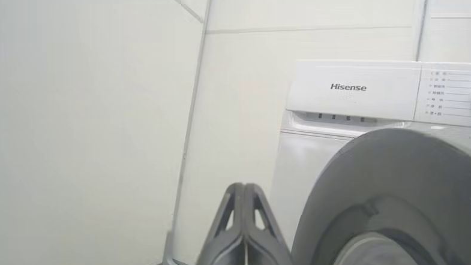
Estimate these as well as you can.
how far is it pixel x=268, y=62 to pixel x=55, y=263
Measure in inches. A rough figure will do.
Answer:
Looks like 38 in.
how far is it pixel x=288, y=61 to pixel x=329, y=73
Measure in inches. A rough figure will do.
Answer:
Looks like 24 in.
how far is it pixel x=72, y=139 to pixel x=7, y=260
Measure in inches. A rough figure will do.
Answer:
Looks like 14 in.
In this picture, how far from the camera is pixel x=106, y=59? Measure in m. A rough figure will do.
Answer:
I'd say 0.90 m.
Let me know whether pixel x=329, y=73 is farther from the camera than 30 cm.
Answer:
yes
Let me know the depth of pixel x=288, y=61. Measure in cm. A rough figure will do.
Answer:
Maybe 111 cm.
